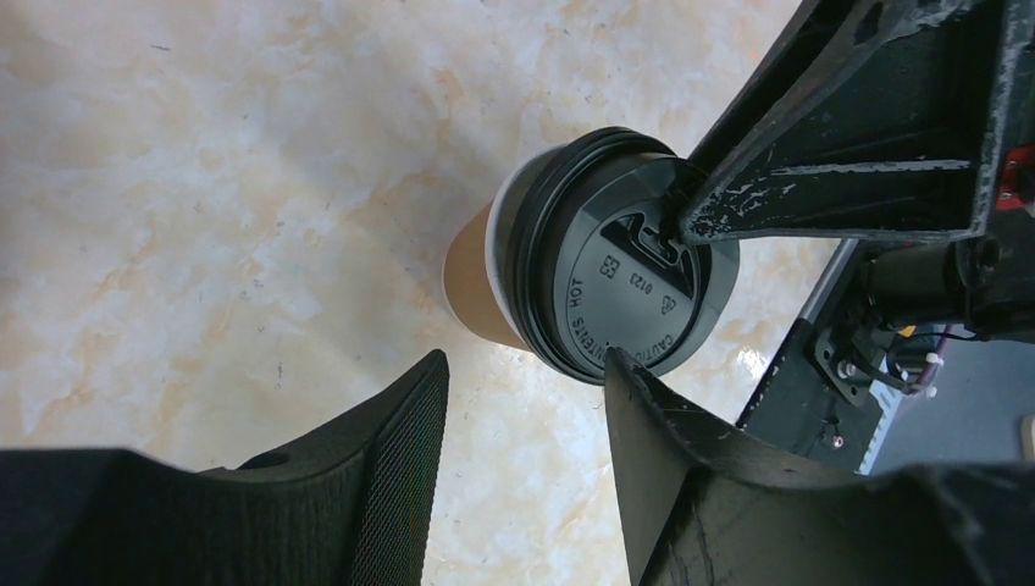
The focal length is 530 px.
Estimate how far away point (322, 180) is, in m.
0.244
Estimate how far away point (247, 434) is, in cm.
22.1
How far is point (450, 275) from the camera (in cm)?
25.3
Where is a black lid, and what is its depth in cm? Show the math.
Pixel: (609, 286)
Edges: (558, 369), (677, 158)
Span in the image = √((677 − 558)² + (369 − 158)²) = 242 px
Actual span ≈ 8.0 cm
Distance from the camera = focal length × actual span ÷ span in the image = 530 × 8.0 ÷ 242 = 17.5 cm
